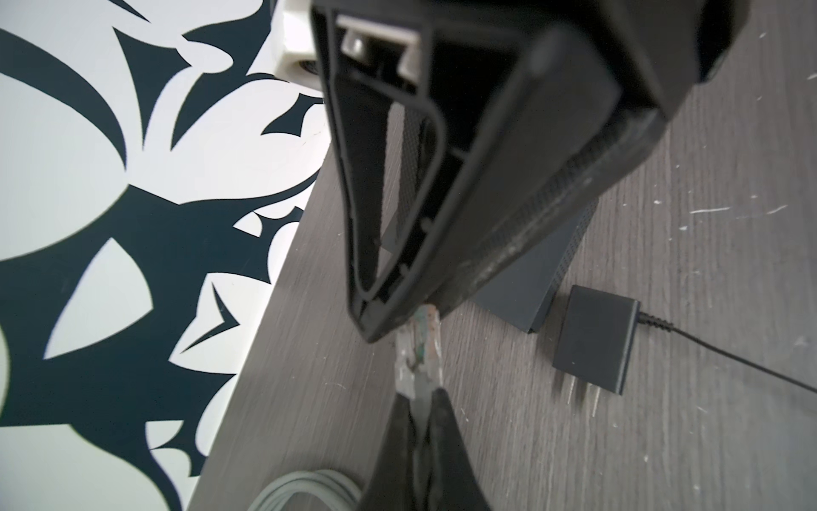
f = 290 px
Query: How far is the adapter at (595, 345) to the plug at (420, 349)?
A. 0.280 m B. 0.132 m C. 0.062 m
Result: B
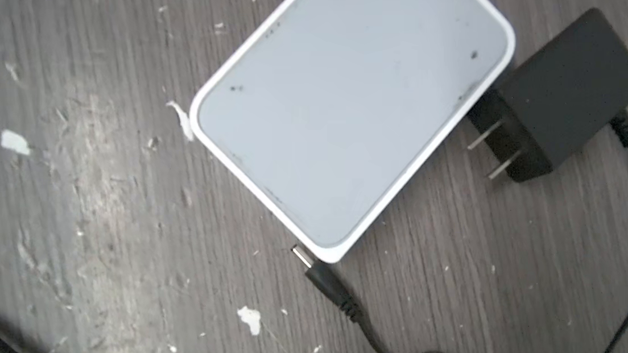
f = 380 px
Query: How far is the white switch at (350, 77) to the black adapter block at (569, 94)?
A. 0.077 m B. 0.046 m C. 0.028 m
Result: A
